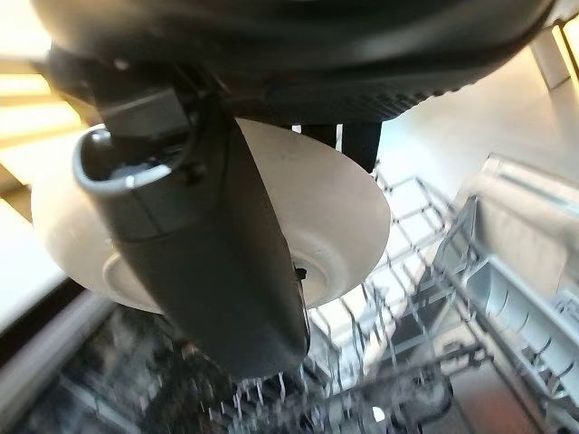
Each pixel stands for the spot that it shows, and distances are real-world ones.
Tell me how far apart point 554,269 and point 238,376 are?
0.335 meters

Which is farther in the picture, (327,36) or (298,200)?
(298,200)

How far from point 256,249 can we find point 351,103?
0.138 ft

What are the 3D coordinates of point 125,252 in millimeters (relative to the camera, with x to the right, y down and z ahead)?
(-36, 6, 61)

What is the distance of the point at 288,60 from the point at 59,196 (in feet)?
0.295

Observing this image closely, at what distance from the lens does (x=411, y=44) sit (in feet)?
0.157

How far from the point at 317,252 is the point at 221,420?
1.240 feet

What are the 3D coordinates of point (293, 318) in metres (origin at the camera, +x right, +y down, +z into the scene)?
(0.002, 0.029, 0.083)

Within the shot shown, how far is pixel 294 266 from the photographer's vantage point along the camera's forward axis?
0.307 feet

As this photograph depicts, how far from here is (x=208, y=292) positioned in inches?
2.64

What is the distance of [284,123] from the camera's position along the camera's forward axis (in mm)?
78

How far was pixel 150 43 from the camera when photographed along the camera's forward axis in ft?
0.149

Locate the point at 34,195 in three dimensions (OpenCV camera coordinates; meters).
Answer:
(-0.090, -0.011, 0.096)

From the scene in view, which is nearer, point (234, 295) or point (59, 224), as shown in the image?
point (234, 295)

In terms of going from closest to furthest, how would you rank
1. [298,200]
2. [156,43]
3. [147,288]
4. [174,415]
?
[156,43] < [147,288] < [298,200] < [174,415]

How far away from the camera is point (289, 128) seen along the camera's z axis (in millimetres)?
92

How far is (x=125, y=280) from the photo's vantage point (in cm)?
11.6

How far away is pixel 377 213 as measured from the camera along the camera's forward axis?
4.21 inches

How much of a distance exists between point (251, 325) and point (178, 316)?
0.020 metres

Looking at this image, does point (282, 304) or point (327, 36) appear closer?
point (327, 36)

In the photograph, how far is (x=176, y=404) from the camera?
0.357 meters

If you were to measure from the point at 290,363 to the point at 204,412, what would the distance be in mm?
367

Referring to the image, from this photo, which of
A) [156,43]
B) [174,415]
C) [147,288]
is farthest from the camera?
[174,415]
